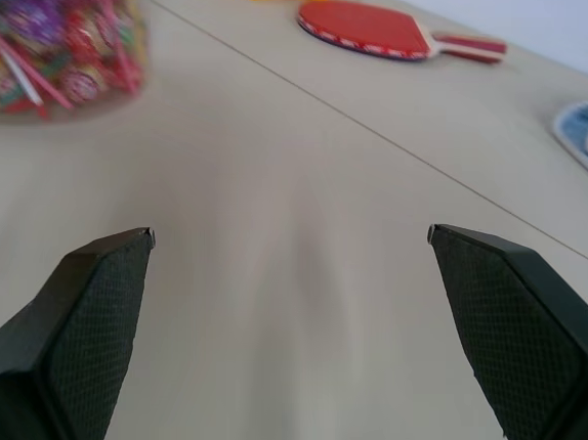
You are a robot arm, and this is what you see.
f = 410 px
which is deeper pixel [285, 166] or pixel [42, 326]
pixel [285, 166]

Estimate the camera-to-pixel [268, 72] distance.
13.2 in

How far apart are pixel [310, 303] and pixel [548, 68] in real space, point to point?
20.1 in

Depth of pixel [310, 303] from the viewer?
7.0 in

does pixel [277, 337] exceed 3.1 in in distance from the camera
yes

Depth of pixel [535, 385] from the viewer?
2.6 in

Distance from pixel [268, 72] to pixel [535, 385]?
12.3 in

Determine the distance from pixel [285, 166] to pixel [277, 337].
4.4 in

